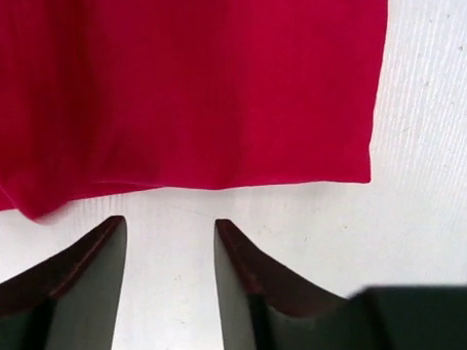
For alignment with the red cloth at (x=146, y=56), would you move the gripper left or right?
My answer: left.
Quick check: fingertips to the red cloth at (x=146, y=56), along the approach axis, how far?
The red cloth at (x=146, y=56) is 0.084 m ahead.
